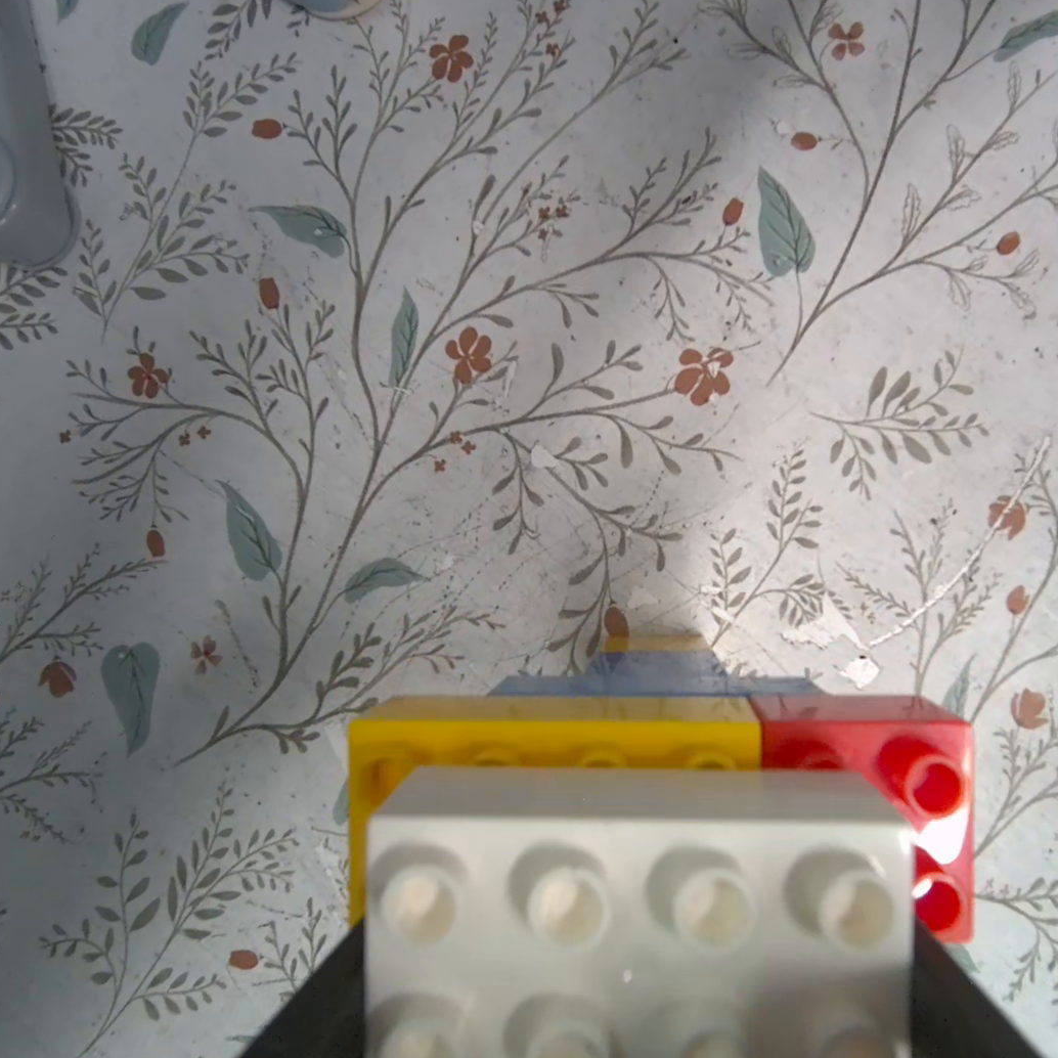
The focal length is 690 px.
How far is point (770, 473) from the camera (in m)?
0.221
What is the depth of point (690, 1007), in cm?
7.8
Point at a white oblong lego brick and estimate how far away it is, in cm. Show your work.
Pixel: (840, 898)
Edges: (792, 870), (894, 924)
Size in pixels = √((894 - 792)² + (924 - 870)²) = 115 px
Real size ≈ 1.3 cm
Depth = focal length × real size / size in pixels = 690 × 1.3 / 115 = 7.8 cm
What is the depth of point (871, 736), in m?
0.102
